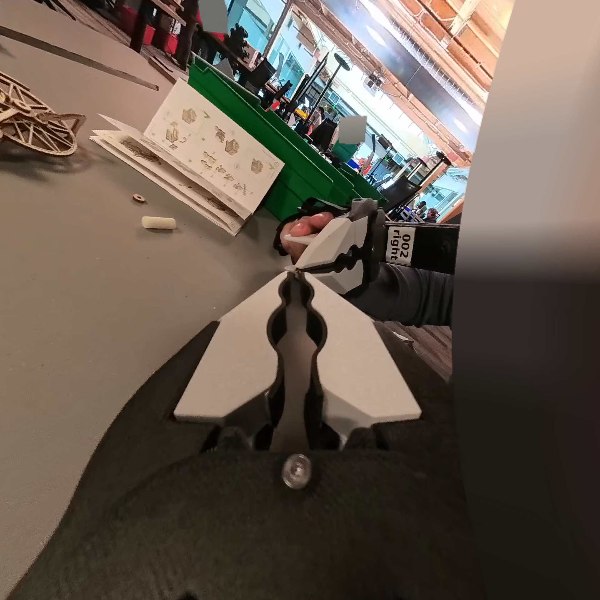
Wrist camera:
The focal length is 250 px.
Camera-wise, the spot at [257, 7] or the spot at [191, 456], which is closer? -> spot at [191, 456]
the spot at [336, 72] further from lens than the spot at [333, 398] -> Yep
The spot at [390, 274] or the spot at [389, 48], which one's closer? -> spot at [390, 274]
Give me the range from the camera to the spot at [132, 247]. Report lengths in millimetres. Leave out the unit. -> 191
